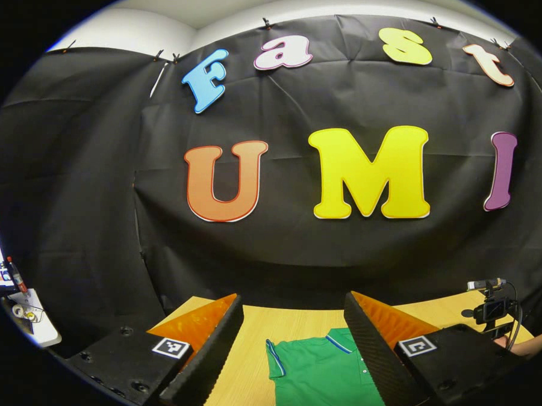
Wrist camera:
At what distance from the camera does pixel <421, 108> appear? It's roughly 33.0 centimeters from the lens.
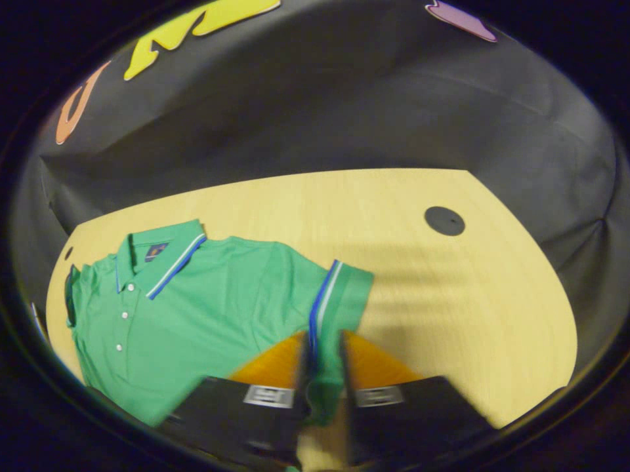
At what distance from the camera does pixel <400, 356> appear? It's roughly 13.8 centimeters from the lens.
